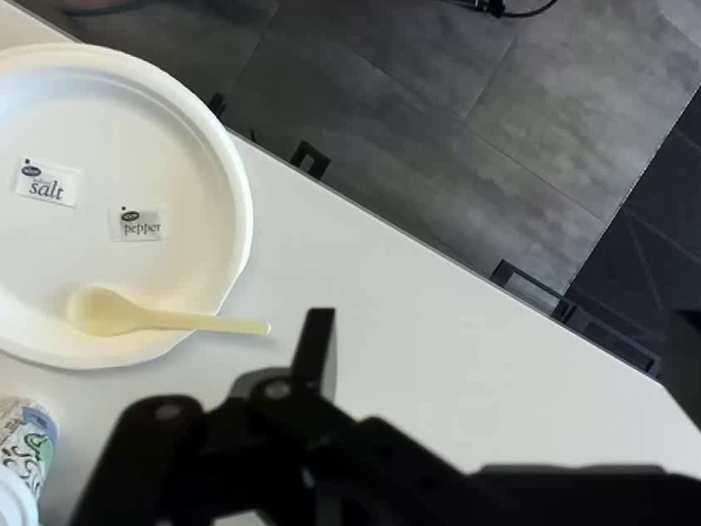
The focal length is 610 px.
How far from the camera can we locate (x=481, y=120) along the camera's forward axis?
1.35 meters

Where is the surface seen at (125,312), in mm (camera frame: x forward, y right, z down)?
(475, -170, 38)

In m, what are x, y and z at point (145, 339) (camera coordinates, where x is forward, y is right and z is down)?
(0.476, -0.156, 0.059)

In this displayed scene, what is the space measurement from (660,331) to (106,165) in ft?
4.88

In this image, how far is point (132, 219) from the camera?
461mm

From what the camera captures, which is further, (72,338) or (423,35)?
(423,35)

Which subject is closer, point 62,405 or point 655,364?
point 62,405

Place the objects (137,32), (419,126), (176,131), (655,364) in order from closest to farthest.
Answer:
(176,131) < (137,32) < (419,126) < (655,364)

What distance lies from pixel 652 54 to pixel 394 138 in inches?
24.70

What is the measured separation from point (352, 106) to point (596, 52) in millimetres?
567

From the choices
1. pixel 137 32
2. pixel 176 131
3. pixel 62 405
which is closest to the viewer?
pixel 176 131

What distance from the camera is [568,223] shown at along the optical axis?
1.46m

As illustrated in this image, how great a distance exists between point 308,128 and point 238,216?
881 mm

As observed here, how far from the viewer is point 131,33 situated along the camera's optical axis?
3.962ft

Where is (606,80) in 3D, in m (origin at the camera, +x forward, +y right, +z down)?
(1.364, 0.585, -0.417)

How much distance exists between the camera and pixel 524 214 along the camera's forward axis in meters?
1.43

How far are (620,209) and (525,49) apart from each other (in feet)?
1.47

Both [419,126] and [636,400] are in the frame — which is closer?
[636,400]

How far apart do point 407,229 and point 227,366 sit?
0.94 meters

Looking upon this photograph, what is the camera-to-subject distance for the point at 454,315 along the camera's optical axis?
1.684 feet

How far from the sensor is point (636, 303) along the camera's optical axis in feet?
4.96

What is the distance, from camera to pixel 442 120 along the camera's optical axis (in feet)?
4.39

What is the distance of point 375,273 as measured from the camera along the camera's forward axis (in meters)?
0.49
